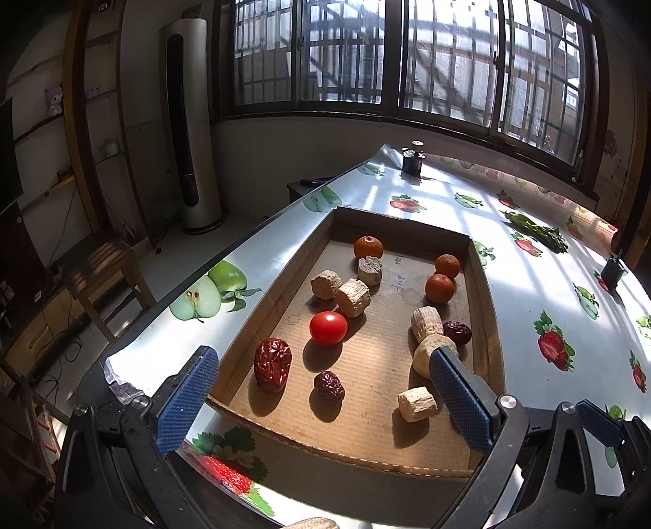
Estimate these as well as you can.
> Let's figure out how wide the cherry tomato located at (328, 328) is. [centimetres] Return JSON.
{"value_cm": 3.2}
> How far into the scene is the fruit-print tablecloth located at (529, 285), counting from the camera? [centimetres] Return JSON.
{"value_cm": 28.1}
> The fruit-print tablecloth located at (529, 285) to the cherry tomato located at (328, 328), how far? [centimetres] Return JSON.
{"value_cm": 31.5}
